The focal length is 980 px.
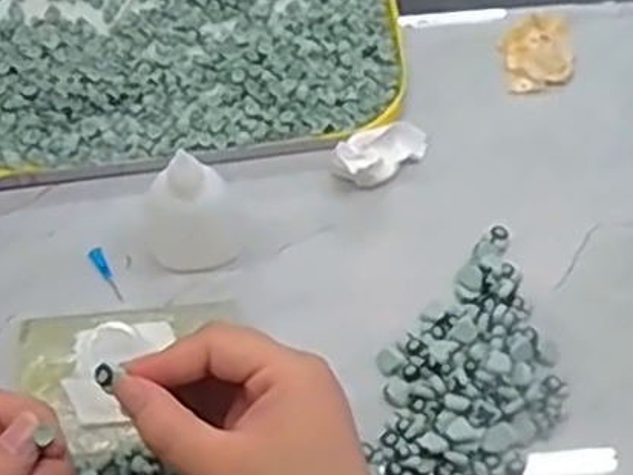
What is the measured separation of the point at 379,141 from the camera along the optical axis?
0.52 m

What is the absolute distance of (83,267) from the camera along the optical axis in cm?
49.5

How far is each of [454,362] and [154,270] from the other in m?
0.16

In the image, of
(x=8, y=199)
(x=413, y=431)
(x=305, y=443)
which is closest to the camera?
(x=305, y=443)

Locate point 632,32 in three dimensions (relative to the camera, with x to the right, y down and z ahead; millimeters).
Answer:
(177, -115, 568)

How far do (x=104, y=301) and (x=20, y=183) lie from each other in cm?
8.5

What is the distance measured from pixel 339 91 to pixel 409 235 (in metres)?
0.09

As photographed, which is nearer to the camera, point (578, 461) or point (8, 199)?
point (578, 461)

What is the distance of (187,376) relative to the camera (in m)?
0.37

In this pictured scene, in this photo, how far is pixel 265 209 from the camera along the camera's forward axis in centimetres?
51.2

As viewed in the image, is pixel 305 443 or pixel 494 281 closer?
pixel 305 443

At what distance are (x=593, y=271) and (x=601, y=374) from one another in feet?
0.18

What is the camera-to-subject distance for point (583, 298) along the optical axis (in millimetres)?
502

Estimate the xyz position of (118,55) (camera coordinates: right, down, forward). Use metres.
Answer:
(-0.111, -0.102, 0.541)

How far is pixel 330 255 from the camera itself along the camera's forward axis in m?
0.51

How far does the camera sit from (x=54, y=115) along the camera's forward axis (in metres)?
0.52

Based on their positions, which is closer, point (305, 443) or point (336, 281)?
point (305, 443)

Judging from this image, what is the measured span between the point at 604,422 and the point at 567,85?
0.19 meters

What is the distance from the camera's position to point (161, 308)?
48.5 centimetres

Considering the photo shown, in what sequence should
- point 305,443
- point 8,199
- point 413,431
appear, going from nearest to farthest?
point 305,443 < point 413,431 < point 8,199

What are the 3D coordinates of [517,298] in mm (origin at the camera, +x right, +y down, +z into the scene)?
(98, 30, 490)

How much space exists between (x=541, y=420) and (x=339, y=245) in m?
0.13

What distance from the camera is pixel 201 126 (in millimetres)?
524
